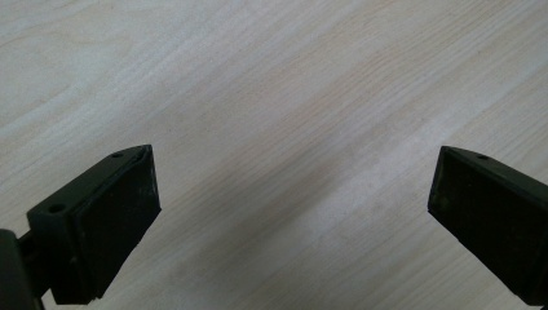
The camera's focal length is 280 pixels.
Question: Is the point at x=440, y=204 less than 5 centimetres from the camera? (yes/no)
Answer: no

Question: How far would I have to move to get from the point at x=173, y=251 to the point at x=432, y=144 in a straight line? Answer in centimeters.
Answer: 13.9 centimetres

Question: Is the point at x=9, y=164 less than 6 centimetres from the camera? (yes/no)
Answer: no

